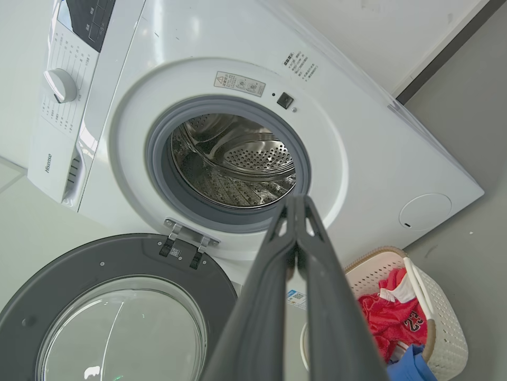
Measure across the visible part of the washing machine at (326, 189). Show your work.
Real span ≈ 95.3 cm
Endpoints: (41, 189), (481, 189)
Span in pixels = 481 − 41 = 440 px
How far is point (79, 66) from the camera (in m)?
0.42
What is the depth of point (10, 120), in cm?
104.5
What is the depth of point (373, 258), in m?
0.57
